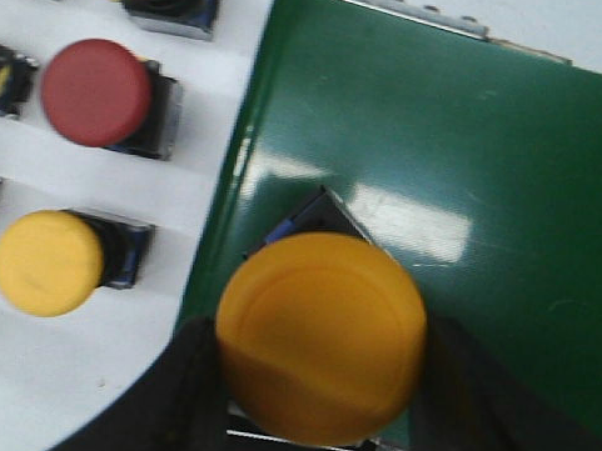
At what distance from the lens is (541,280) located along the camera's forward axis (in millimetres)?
223

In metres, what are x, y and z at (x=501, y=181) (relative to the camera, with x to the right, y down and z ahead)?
(0.072, -0.016, 0.222)

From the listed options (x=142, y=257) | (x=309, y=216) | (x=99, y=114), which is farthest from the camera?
(x=142, y=257)

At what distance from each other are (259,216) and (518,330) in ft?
0.34

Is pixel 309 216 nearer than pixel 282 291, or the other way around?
pixel 282 291

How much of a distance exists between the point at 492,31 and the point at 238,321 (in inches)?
9.16

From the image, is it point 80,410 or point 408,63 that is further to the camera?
point 80,410

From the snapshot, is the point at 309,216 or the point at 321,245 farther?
the point at 309,216

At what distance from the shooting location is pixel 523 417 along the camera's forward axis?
7.6 centimetres

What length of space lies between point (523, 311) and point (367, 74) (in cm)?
10.3

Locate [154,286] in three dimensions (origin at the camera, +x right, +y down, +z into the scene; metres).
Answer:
(-0.070, 0.029, 0.299)

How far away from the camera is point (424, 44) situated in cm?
22.0

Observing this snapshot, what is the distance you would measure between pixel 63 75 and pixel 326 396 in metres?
0.17

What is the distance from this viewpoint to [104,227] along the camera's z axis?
25.7 centimetres

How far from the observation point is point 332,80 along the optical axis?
221mm

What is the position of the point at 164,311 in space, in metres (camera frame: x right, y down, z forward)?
(-0.065, 0.041, 0.299)

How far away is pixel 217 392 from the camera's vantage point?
0.10 metres

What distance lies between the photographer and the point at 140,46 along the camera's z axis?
0.953 feet

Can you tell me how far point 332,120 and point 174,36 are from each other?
110 millimetres

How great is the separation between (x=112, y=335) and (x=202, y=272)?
97mm

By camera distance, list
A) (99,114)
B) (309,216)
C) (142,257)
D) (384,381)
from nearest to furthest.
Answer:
(384,381), (309,216), (99,114), (142,257)

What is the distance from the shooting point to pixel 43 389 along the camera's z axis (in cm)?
30.3

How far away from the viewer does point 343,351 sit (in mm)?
106
